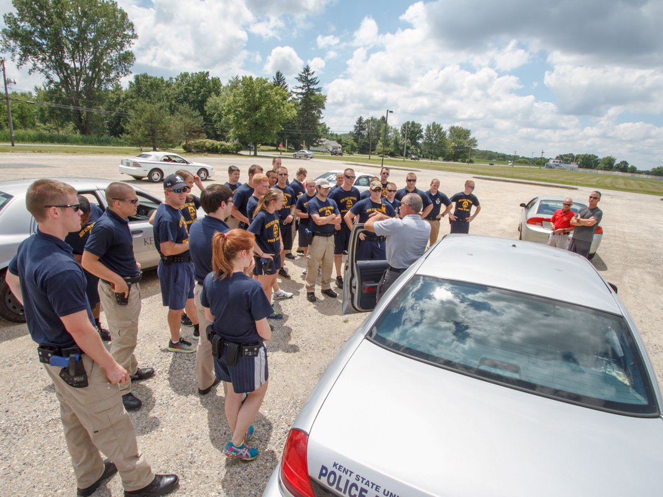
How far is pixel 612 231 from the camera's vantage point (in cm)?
1262

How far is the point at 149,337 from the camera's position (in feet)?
14.0

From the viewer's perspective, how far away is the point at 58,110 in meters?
56.7

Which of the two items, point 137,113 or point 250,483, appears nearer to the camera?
point 250,483

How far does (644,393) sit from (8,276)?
3832 millimetres

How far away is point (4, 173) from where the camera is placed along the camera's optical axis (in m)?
16.7

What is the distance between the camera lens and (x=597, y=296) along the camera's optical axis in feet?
7.65

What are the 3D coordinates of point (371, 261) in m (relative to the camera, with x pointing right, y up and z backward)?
(0.48, -0.16, -4.06)

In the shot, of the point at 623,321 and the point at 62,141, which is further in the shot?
the point at 62,141

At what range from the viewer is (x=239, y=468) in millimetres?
2582

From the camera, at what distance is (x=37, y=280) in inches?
72.5

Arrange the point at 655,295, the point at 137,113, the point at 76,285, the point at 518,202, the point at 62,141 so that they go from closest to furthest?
the point at 76,285 < the point at 655,295 < the point at 518,202 < the point at 137,113 < the point at 62,141

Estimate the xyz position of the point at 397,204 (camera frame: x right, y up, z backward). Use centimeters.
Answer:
(133, 88, -689)

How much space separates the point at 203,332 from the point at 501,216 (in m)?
13.5

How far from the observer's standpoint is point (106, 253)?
306cm

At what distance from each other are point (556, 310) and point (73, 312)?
2795mm

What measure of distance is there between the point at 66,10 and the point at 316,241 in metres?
66.5

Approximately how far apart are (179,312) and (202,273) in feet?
2.91

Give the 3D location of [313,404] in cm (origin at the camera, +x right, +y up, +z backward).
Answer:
(-9, -78, -175)

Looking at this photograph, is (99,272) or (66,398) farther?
(99,272)

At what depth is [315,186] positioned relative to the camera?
20.8 ft

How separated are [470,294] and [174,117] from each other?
153ft

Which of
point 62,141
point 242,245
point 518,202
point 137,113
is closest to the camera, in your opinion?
point 242,245
